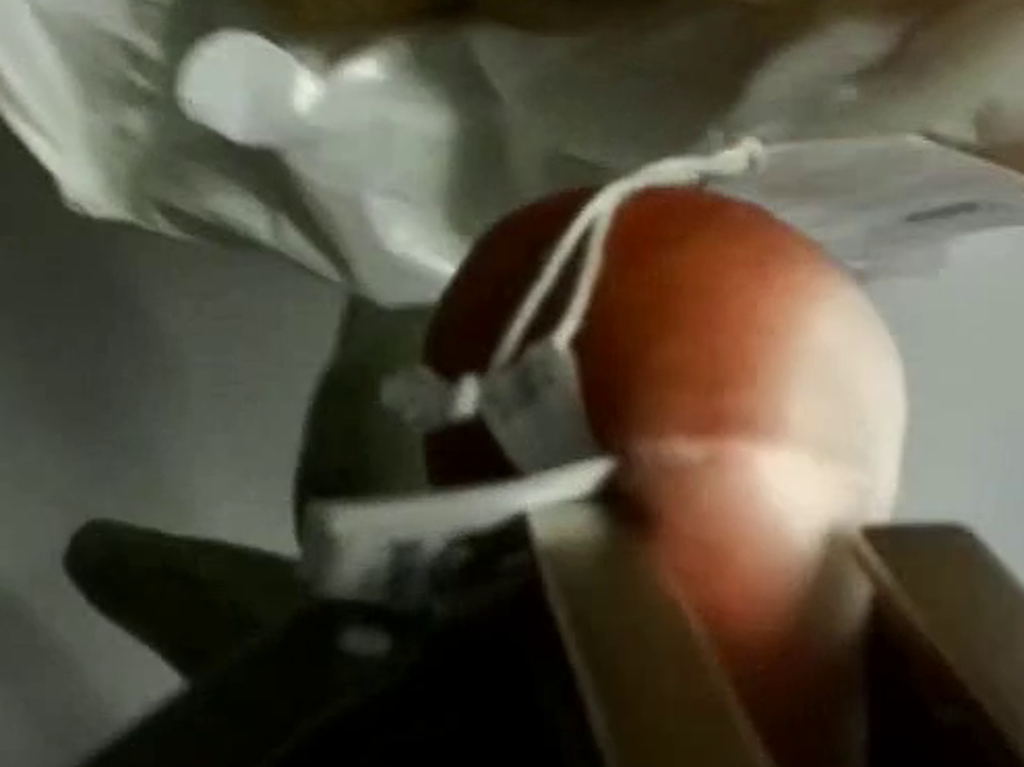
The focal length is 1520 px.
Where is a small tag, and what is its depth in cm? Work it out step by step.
Position in the image: (534, 397)
Opposite edges: (518, 355), (550, 469)
Apparent size = sqrt((550 - 518)^2 + (469 - 355)^2) = 118 px
Real size: about 1.1 cm
Distance = focal length * real size / apparent size = 1520 * 1.1 / 118 = 14.2 cm
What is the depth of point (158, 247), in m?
0.416
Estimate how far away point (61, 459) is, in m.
0.489
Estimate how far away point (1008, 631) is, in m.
0.115
